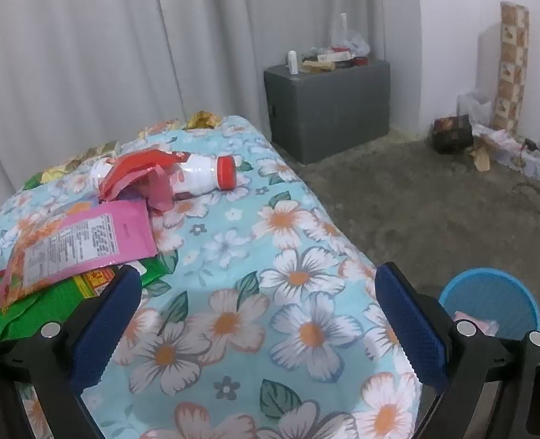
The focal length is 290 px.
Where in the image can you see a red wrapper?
[134, 171]

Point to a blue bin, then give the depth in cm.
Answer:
(488,274), 50.9 cm

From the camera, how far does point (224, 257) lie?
0.992 feet

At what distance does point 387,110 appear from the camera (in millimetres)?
1323

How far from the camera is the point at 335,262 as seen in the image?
27.8cm

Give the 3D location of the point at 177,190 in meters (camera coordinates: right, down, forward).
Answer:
(-0.126, -0.038, 0.380)

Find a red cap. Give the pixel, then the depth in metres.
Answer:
(226, 173), 0.386 metres

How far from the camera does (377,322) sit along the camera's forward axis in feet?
0.718

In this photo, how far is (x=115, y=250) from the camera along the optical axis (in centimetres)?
30.3

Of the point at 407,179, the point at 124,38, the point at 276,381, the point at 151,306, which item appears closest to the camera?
the point at 276,381

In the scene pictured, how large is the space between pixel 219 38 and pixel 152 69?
324 mm

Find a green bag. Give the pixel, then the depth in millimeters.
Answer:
(34, 303), 251 millimeters

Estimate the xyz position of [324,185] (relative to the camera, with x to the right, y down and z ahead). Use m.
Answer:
(0.229, -0.141, 1.193)

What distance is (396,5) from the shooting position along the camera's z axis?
3.481 ft

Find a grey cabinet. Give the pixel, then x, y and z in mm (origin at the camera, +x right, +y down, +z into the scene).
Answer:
(327, 105), at (258, -493, 1180)

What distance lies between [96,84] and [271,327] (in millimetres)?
1197

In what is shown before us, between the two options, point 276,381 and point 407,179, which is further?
point 407,179

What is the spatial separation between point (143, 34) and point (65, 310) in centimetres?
113.3

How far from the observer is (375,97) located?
1246mm

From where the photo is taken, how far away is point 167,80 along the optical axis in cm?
108.2

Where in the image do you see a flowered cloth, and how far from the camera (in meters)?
(299, 256), 0.291 meters

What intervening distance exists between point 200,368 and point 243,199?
22.3 cm

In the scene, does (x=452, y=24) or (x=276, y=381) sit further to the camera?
(x=452, y=24)
